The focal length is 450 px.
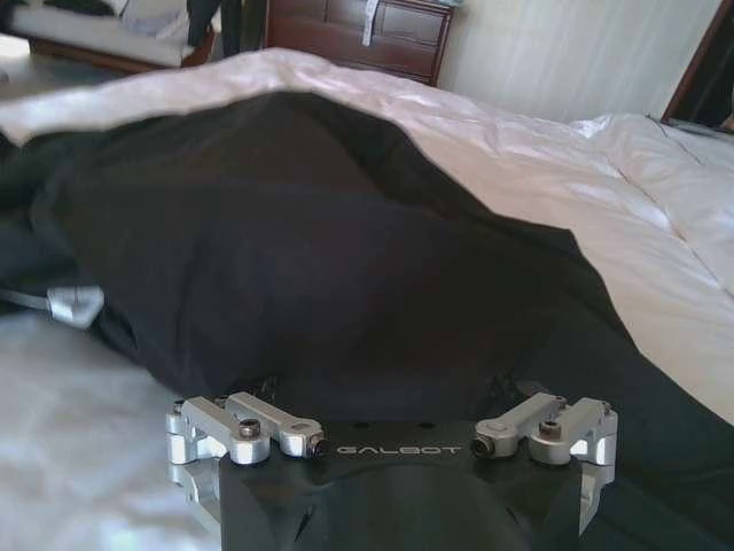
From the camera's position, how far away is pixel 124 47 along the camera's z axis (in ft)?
9.31

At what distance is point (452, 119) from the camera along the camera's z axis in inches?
42.78

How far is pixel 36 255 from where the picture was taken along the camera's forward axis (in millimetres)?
261

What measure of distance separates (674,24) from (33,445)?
379.9cm

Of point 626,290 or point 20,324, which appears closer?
point 20,324

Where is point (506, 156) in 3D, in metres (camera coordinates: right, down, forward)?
(0.301, -0.254, 0.931)

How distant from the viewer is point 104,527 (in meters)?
0.21

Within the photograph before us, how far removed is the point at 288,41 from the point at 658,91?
2516 millimetres

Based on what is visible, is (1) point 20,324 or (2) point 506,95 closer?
(1) point 20,324

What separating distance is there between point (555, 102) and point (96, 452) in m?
3.59

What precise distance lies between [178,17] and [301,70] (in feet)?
6.92

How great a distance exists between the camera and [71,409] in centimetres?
25.7

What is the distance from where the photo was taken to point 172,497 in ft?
0.75

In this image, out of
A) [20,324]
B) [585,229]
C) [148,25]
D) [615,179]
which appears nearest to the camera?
[20,324]

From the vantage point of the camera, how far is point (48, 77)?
3112mm

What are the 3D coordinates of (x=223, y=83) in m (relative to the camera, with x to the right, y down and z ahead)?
(-0.314, -0.444, 1.012)

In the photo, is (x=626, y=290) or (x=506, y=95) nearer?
(x=626, y=290)

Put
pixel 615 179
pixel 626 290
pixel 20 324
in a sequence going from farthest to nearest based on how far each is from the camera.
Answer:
pixel 615 179, pixel 626 290, pixel 20 324

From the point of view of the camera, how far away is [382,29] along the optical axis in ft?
9.00

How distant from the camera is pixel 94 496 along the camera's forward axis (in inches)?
8.72

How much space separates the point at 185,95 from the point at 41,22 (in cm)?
300.2

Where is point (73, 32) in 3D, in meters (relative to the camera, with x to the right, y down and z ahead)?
(-1.852, -1.588, 2.869)

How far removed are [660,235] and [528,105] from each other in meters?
2.97
